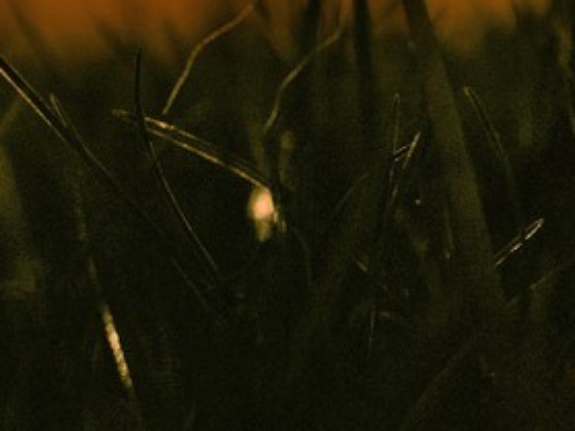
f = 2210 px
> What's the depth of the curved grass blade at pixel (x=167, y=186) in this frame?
About 256 millimeters.
